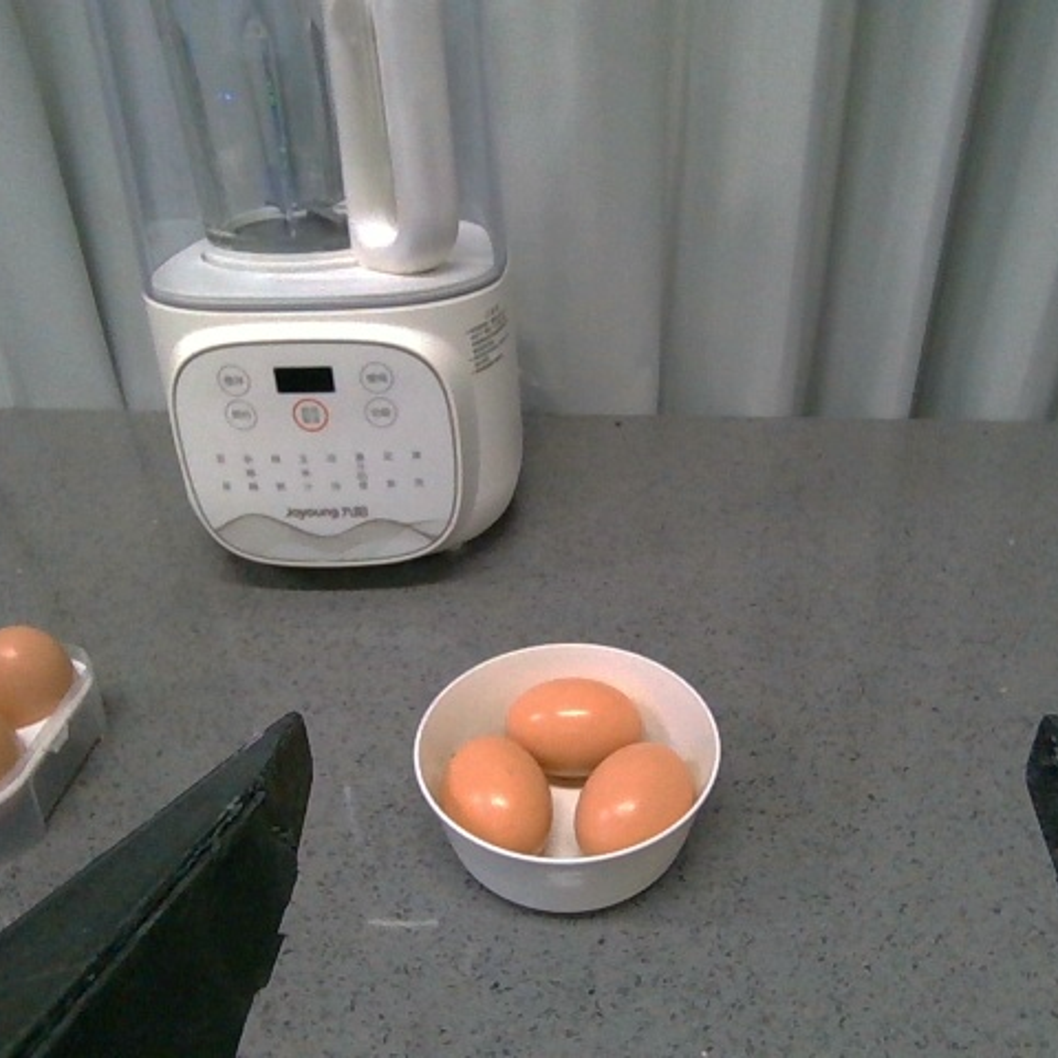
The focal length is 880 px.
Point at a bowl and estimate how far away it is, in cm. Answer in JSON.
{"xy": [563, 880], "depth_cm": 30.6}
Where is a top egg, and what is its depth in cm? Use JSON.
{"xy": [571, 721], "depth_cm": 36.4}
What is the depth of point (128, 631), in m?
0.485
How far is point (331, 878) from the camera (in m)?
0.344
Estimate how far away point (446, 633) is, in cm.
47.9
